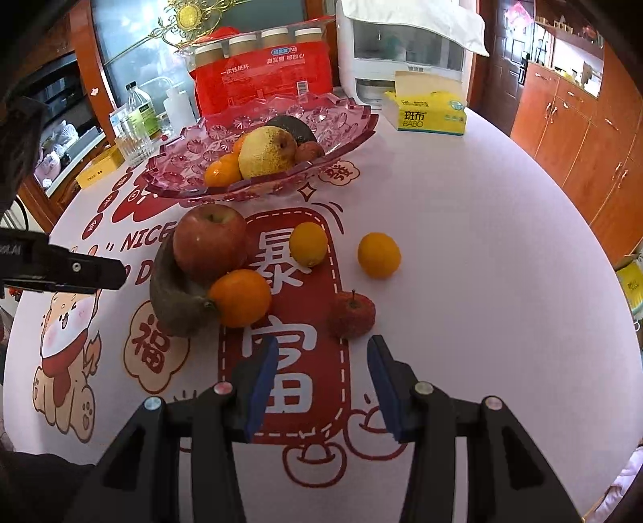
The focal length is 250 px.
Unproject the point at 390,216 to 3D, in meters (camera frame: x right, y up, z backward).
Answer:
(0.067, 0.059, -0.230)

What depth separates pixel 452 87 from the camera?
300 millimetres

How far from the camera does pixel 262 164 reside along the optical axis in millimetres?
214

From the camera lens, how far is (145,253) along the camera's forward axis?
231 mm

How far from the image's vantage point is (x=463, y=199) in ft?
0.793

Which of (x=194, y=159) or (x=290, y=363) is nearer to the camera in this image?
(x=290, y=363)

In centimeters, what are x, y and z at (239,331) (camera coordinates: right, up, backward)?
(-6.2, -4.1, -17.4)

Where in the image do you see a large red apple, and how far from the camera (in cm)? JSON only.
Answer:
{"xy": [209, 241], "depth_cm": 16.2}

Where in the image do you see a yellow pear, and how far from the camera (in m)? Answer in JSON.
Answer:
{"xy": [267, 152], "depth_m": 0.209}

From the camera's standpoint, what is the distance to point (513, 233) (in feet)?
0.691

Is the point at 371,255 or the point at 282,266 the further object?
the point at 282,266

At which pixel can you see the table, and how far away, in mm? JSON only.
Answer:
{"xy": [482, 281], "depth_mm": 182}

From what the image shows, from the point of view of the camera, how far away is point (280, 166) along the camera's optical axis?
222mm

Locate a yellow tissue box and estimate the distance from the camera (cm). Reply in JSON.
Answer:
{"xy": [430, 114], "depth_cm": 31.4}

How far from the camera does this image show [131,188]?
0.333 metres

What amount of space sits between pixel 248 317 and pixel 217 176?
155 mm

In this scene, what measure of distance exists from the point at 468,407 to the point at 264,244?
0.201m

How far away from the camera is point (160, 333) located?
0.176m

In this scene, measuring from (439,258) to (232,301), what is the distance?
6.75 inches

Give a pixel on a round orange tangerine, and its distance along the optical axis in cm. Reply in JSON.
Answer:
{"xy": [239, 297], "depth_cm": 15.0}

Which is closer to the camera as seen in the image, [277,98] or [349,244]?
[349,244]

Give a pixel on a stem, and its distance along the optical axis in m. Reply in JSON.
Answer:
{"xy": [353, 301], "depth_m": 0.153}

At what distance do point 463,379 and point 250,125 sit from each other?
0.414 m
